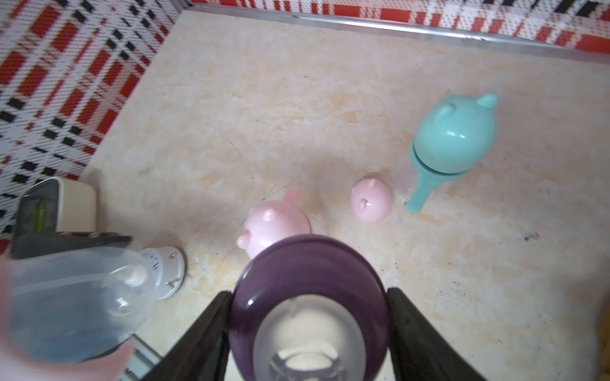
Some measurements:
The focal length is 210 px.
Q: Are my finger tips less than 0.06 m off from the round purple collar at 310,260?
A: yes
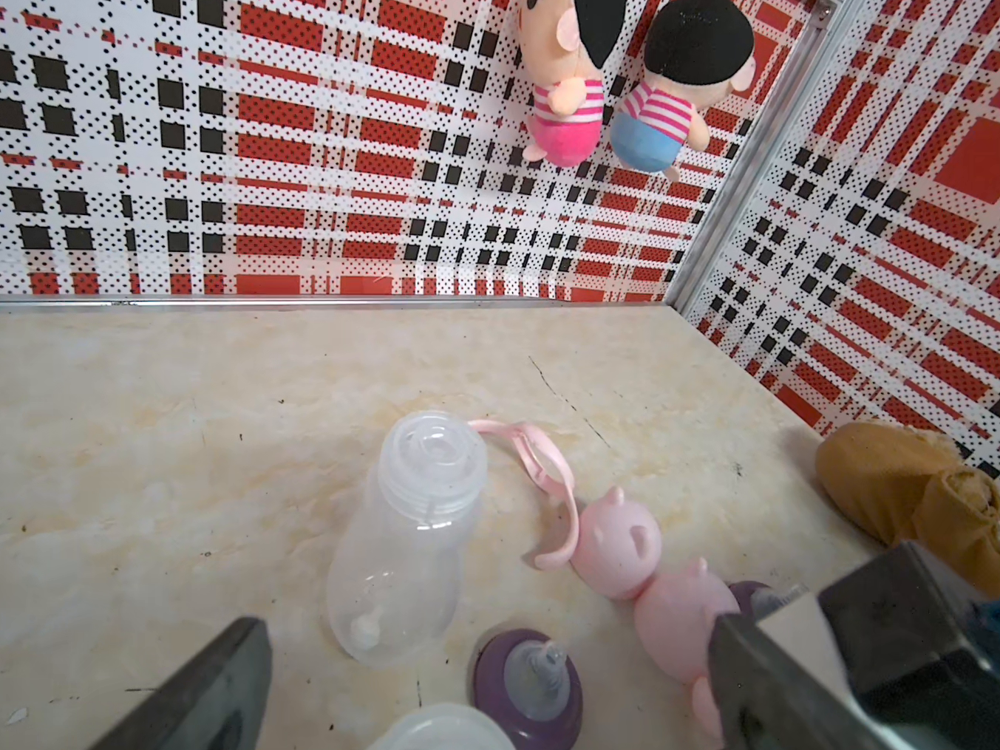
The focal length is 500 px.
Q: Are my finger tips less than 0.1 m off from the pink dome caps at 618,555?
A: no
